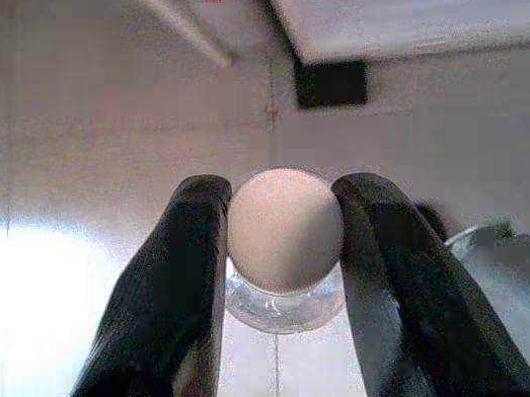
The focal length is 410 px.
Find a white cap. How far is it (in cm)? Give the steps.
Pixel: (285, 216)
Endpoints: (285, 168), (285, 294)
Apparent span = 294 - 168 = 126 px
Physical span ≈ 2.8 cm
Distance from the camera = focal length · physical span / apparent span = 410 · 2.8 / 126 = 9.1 cm
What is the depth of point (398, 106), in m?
0.641
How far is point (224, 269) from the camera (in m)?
0.081
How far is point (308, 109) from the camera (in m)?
0.680
